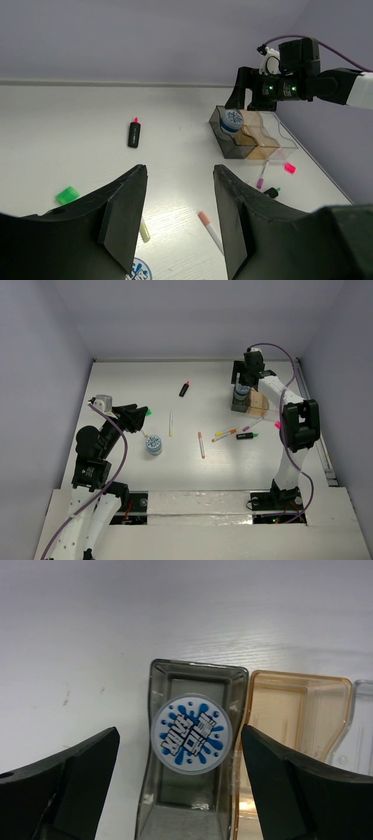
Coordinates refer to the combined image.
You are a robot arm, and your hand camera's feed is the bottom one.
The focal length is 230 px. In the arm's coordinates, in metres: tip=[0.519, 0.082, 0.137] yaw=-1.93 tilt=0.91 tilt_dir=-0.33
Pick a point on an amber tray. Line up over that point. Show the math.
Amber tray: pixel (297, 711)
Going straight down, the gripper lands at: (182, 727)
Gap right in the picture: about 0.119 m
Gap up in the picture: about 0.012 m
Picture right, in the arm's axes = (cos(yaw), sin(yaw)) = (cos(-1.93), sin(-1.93)) = (-0.352, -0.936)
Picture up, in the arm's axes = (-sin(yaw), cos(yaw)) = (0.936, -0.352)
Move = gap right * picture right + gap up * picture up = 0.119 * (-0.352, -0.936) + 0.012 * (0.936, -0.352) = (-0.031, -0.116) m
Goal = tip + move = (0.519, 0.082) + (-0.031, -0.116) = (0.488, -0.034) m
Distance to move = sqrt((-0.031)^2 + (-0.116)^2) = 0.120 m
Already lined up (within 0.02 m)? 0.120 >= 0.02, so no
